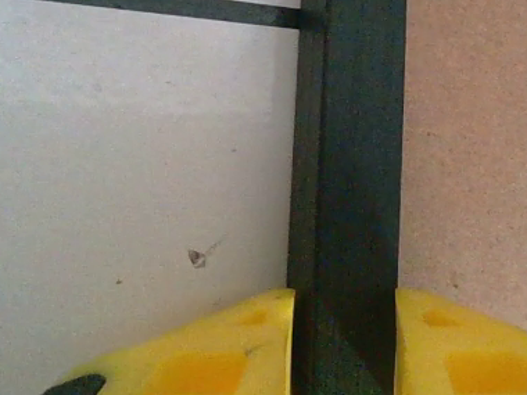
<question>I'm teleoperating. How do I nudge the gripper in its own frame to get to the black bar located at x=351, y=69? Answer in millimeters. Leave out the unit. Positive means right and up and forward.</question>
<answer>1, 40, 14</answer>
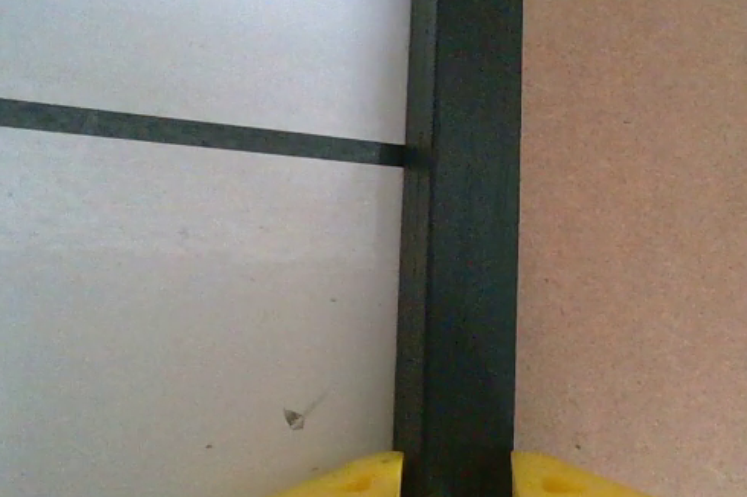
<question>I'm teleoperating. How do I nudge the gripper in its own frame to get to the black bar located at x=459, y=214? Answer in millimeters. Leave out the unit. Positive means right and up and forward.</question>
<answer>1, 39, 16</answer>
